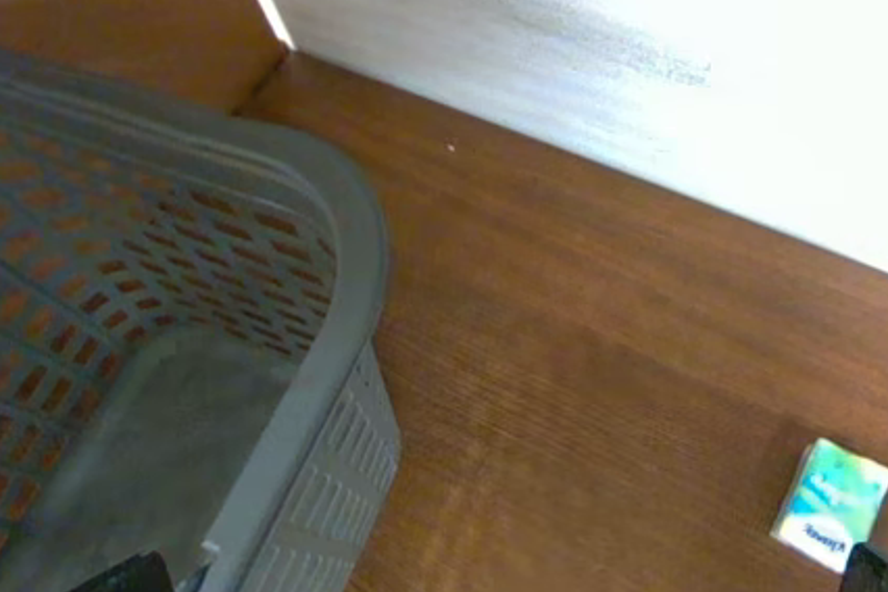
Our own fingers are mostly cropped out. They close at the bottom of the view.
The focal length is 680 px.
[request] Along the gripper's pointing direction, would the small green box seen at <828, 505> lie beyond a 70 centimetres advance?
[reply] No
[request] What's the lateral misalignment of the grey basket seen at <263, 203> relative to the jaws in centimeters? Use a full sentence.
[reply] Taken left-right from the claw, the grey basket seen at <263, 203> is located 10.9 centimetres to the left.
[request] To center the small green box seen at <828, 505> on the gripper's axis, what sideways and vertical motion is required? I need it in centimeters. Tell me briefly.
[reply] Move 21.2 centimetres to the right and 22.3 centimetres down.
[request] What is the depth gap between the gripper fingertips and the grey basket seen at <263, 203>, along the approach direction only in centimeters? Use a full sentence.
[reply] To be level with the grey basket seen at <263, 203>, the gripper must still advance 22.0 centimetres.
